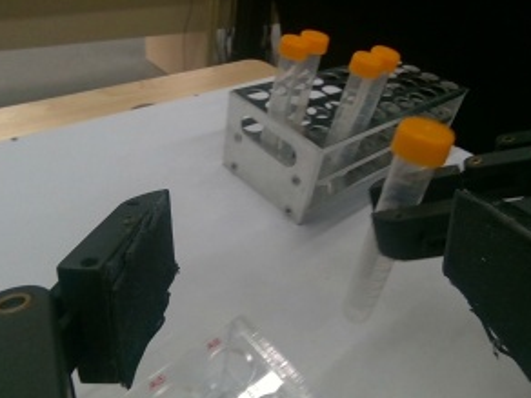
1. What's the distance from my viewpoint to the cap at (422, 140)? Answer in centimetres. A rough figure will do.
14
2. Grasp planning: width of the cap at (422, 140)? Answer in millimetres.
19
